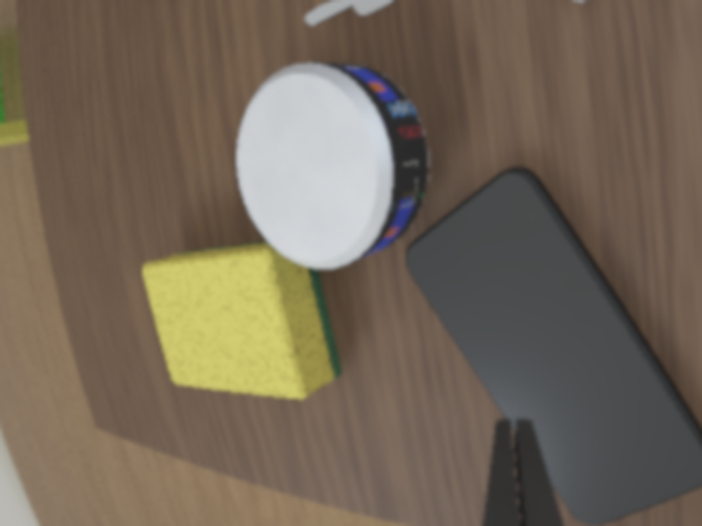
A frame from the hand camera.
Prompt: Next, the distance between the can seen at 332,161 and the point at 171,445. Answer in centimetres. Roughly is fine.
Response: ~30 cm

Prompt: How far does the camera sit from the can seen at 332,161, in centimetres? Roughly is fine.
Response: ~25 cm

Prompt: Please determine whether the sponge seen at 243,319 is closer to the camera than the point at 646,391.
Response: no

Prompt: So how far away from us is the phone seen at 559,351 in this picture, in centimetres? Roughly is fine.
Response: ~23 cm

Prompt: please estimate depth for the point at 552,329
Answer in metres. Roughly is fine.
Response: ~0.23 m

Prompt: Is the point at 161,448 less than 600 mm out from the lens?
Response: yes

